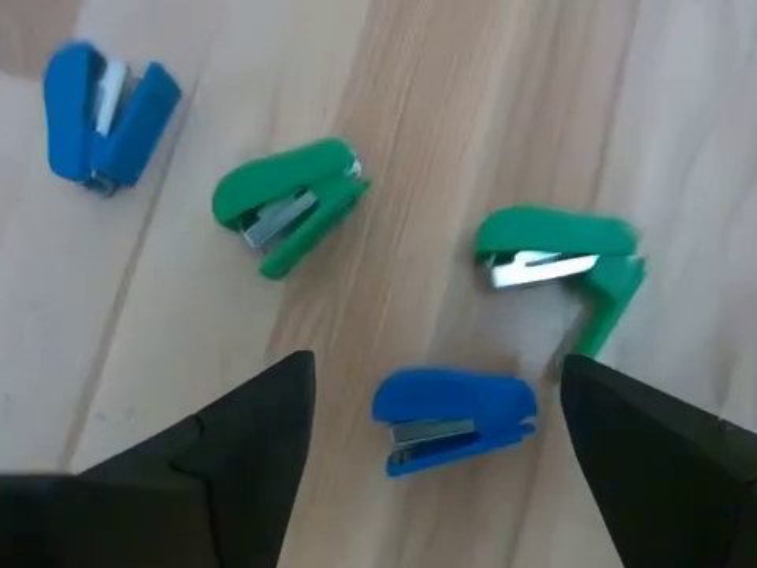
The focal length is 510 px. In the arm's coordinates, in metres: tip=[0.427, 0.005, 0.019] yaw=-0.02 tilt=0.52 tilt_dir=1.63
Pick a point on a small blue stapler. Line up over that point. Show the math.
Small blue stapler: pixel (456, 418)
Spot straight below the gripper: (439, 372)
Gap right in the image ≈ 0.004 m
Gap up in the image ≈ -0.011 m
Image right, in the arm's axes = (cos(yaw), sin(yaw)) = (cos(-0.02), sin(-0.02)) = (1.000, -0.020)
Image up, in the arm's axes = (-sin(yaw), cos(yaw)) = (0.020, 1.000)
Move = gap right × image right + gap up × image up = 0.004 × (1.000, -0.020) + (-0.011) × (0.020, 1.000) = (0.004, -0.011) m
Target = tip + move = (0.427, 0.005) + (0.004, -0.011) = (0.431, -0.006) m
Distance to move = √(0.004² + (-0.011)²) = 0.012 m
Lined up already (within 0.02 m)? 0.012 < 0.02, so yes
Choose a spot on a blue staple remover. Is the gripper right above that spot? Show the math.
Blue staple remover: pixel (111, 109)
Spot straight below the gripper: (439, 372)
Gap right in the image ≈ -0.088 m
Gap up in the image ≈ 0.070 m
Image right, in the arm's axes = (cos(yaw), sin(yaw)) = (cos(-0.02), sin(-0.02)) = (1.000, -0.020)
Image up, in the arm's axes = (-sin(yaw), cos(yaw)) = (0.020, 1.000)
Move = gap right × image right + gap up × image up = -0.088 × (1.000, -0.020) + 0.070 × (0.020, 1.000) = (-0.087, 0.072) m
Target = tip + move = (0.427, 0.005) + (-0.087, 0.072) = (0.340, 0.077) m
Distance to move = √((-0.087)² + 0.072²) = 0.113 m
Lined up (within 0.02 m)? 0.113 ≥ 0.02, so no
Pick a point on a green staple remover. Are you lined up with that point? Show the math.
Green staple remover: pixel (565, 272)
Spot straight below the gripper: (439, 372)
Gap right in the image ≈ 0.032 m
Gap up in the image ≈ 0.024 m
Image right, in the arm's axes = (cos(yaw), sin(yaw)) = (cos(-0.02), sin(-0.02)) = (1.000, -0.020)
Image up, in the arm's axes = (-sin(yaw), cos(yaw)) = (0.020, 1.000)
Move = gap right × image right + gap up × image up = 0.032 × (1.000, -0.020) + 0.024 × (0.020, 1.000) = (0.032, 0.023) m
Target = tip + move = (0.427, 0.005) + (0.032, 0.023) = (0.459, 0.028) m
Distance to move = √(0.032² + 0.023²) = 0.039 m
Lined up (within 0.02 m)? 0.039 ≥ 0.02, so no
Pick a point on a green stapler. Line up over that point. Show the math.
Green stapler: pixel (294, 201)
Spot straight below the gripper: (439, 372)
Gap right in the image ≈ -0.037 m
Gap up in the image ≈ 0.043 m
Image right, in the arm's axes = (cos(yaw), sin(yaw)) = (cos(-0.02), sin(-0.02)) = (1.000, -0.020)
Image up, in the arm's axes = (-sin(yaw), cos(yaw)) = (0.020, 1.000)
Move = gap right × image right + gap up × image up = -0.037 × (1.000, -0.020) + 0.043 × (0.020, 1.000) = (-0.036, 0.044) m
Target = tip + move = (0.427, 0.005) + (-0.036, 0.044) = (0.391, 0.049) m
Distance to move = √((-0.036)² + 0.044²) = 0.057 m
Lined up already (within 0.02 m)? 0.057 ≥ 0.02, so no
